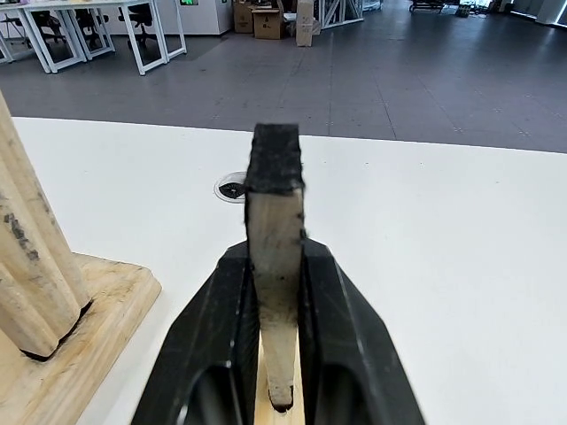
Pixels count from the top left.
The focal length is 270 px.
A grasp on the crossbar requires a jaw opening of about 1.3 cm.
